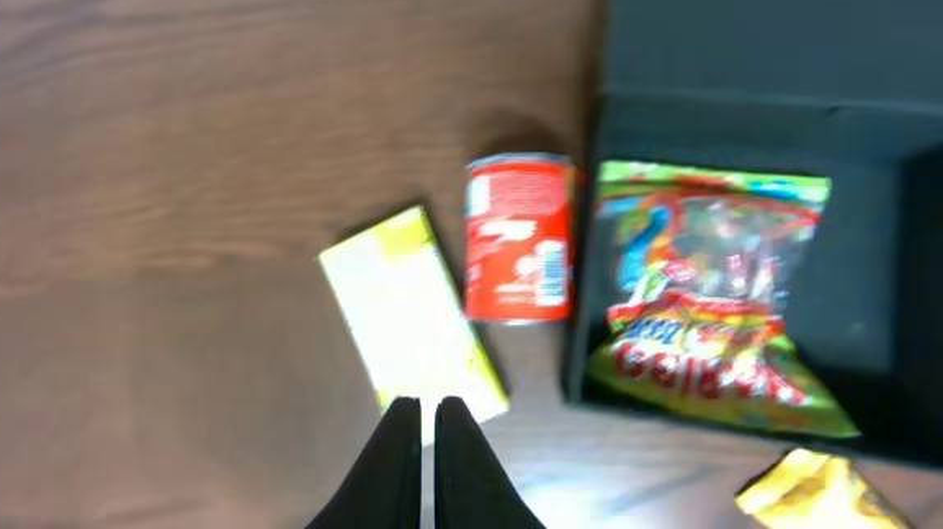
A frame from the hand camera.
The breadth of the red can at (520, 240) is about 6.4 cm.
The 3D distance between the green-yellow carton at (409, 328) and the red can at (520, 240) comes to 9.8 cm.
The distance from the camera to the green-yellow carton at (409, 328) is 35.4 cm.
Tip to tip, the red can at (520, 240) measures about 10.1 cm.
